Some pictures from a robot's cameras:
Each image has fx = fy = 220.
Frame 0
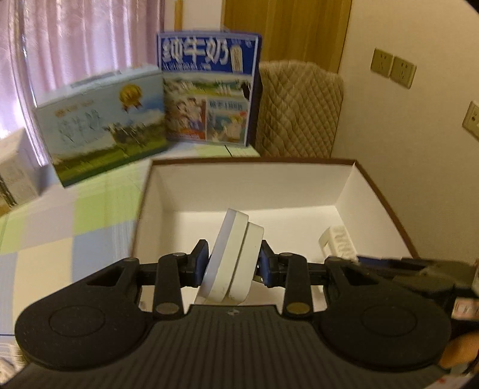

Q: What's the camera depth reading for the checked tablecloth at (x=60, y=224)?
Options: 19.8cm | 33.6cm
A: 33.6cm
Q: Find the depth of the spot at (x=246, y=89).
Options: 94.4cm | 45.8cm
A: 45.8cm
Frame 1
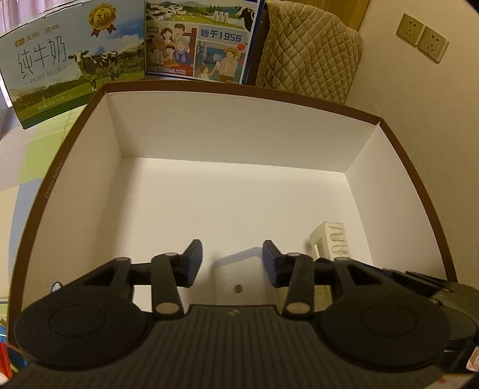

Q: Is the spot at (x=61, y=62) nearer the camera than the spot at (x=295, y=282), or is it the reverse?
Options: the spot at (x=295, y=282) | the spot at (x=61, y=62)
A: the spot at (x=295, y=282)
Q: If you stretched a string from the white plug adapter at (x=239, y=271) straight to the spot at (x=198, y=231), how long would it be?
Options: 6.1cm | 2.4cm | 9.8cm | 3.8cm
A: 6.1cm
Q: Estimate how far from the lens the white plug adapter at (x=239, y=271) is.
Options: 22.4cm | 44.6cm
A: 22.4cm
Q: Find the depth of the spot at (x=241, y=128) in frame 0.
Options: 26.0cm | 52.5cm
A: 52.5cm
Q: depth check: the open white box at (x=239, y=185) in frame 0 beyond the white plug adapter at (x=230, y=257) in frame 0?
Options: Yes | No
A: Yes
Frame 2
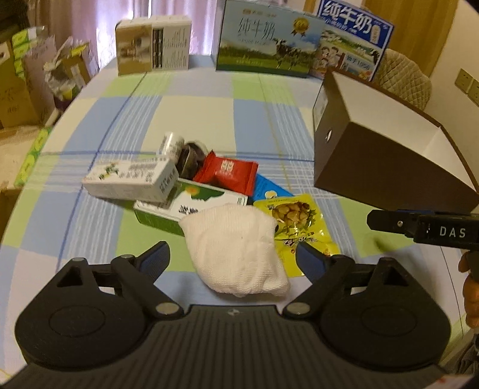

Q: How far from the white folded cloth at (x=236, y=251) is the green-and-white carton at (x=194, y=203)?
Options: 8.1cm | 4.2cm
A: 8.1cm
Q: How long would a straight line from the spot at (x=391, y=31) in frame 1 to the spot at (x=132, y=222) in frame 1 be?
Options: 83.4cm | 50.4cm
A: 83.4cm
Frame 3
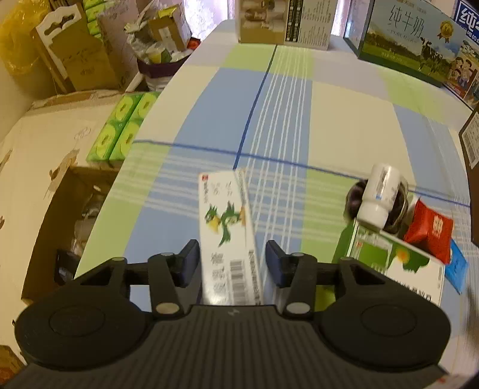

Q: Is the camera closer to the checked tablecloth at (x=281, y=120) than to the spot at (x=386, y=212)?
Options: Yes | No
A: No
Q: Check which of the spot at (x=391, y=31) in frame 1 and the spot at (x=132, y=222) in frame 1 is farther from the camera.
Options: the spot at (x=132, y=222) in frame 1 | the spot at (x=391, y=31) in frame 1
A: the spot at (x=391, y=31) in frame 1
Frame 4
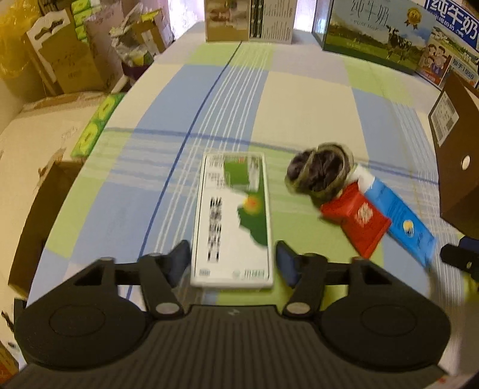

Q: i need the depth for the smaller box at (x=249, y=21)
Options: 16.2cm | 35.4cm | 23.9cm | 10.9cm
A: 35.4cm
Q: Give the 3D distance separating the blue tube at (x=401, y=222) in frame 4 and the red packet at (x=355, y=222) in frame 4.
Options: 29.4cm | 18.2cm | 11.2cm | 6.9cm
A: 6.9cm
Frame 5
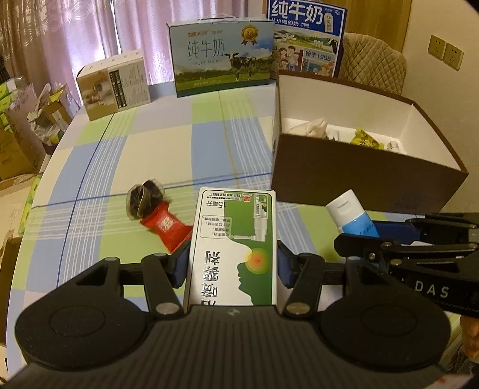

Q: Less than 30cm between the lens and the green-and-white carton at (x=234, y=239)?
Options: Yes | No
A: Yes
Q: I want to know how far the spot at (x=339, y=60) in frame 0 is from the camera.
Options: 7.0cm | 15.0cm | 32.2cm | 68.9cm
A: 68.9cm
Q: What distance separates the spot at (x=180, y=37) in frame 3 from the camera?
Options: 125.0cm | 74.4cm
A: 74.4cm
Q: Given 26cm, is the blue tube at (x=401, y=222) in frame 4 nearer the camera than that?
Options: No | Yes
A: Yes
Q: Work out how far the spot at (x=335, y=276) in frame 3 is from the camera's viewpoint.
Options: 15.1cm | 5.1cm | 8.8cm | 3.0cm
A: 8.8cm
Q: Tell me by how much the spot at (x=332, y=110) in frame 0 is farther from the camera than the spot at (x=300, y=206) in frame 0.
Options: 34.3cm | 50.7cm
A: 34.3cm
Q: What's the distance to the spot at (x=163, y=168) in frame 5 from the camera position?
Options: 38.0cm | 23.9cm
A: 38.0cm
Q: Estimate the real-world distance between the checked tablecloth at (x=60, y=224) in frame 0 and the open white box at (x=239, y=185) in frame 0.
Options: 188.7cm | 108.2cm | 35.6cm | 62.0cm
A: 35.6cm
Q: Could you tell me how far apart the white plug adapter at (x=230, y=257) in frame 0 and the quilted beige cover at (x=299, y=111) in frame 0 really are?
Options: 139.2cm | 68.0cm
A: 68.0cm
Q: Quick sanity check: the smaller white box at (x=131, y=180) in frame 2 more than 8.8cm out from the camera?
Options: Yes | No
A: Yes
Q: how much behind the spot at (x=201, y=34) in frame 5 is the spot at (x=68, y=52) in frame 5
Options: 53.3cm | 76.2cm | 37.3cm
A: 53.3cm
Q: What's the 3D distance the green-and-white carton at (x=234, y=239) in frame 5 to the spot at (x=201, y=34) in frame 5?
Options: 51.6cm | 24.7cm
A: 51.6cm
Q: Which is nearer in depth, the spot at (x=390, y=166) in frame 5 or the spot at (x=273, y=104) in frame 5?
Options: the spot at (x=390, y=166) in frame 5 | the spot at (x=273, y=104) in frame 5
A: the spot at (x=390, y=166) in frame 5
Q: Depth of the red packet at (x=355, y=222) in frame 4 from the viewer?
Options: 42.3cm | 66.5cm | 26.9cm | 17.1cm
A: 17.1cm
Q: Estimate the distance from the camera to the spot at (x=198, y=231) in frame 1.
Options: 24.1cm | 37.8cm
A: 24.1cm
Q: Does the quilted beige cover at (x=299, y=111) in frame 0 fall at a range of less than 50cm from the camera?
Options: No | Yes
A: No
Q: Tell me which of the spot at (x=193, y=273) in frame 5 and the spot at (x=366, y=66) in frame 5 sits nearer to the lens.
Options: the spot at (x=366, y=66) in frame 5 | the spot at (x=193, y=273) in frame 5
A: the spot at (x=193, y=273) in frame 5
